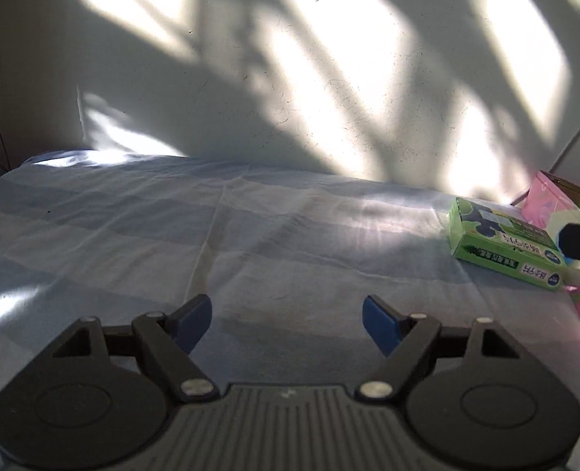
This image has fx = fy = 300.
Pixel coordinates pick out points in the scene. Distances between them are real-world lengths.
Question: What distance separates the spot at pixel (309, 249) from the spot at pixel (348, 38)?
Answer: about 0.231 metres

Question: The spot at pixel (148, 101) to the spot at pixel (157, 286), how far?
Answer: about 0.268 metres

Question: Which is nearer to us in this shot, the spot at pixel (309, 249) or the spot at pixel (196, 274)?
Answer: the spot at pixel (196, 274)

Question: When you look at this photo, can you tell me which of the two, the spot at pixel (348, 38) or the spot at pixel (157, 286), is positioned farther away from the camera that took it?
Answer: the spot at pixel (348, 38)

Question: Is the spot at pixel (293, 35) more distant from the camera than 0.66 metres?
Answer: no

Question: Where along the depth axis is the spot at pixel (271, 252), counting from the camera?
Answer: about 0.223 metres

